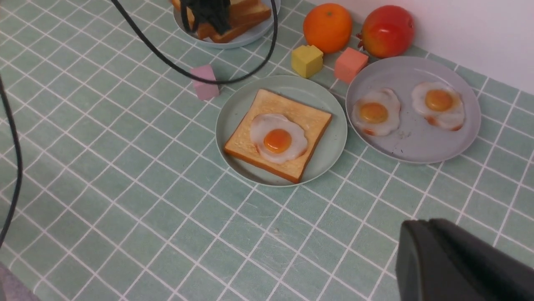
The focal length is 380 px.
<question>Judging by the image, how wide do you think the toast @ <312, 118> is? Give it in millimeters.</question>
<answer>113 mm.</answer>
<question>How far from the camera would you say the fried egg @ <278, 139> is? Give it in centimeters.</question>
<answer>51.5 cm.</answer>
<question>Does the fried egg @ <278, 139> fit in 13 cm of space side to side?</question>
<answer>Yes.</answer>
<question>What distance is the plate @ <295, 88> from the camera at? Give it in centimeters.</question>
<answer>58.0 cm.</answer>
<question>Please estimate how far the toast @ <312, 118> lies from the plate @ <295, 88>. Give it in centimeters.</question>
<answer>7.0 cm.</answer>
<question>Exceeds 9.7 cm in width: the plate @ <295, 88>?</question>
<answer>Yes.</answer>
